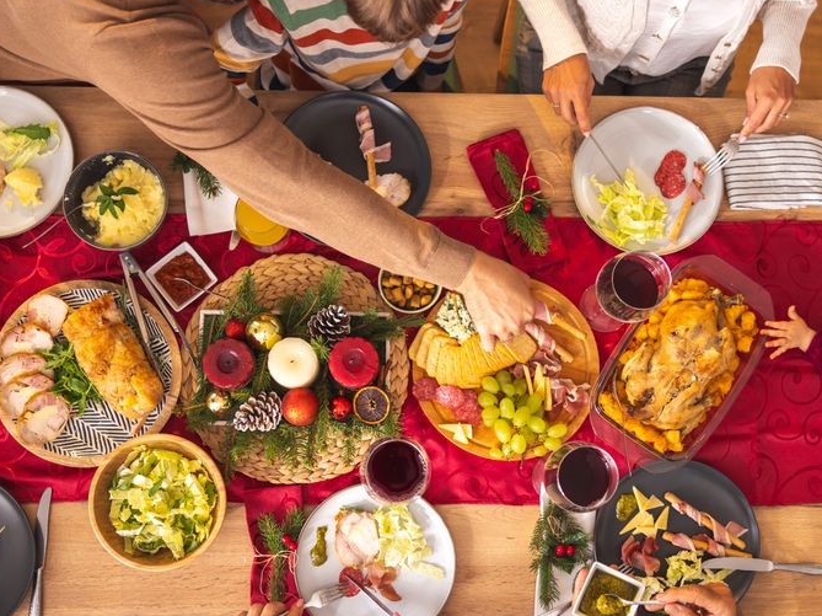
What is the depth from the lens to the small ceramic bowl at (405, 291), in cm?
158.6
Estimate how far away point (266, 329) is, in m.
1.466
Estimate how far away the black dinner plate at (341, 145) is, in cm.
166.8
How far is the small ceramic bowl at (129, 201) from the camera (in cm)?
155.9
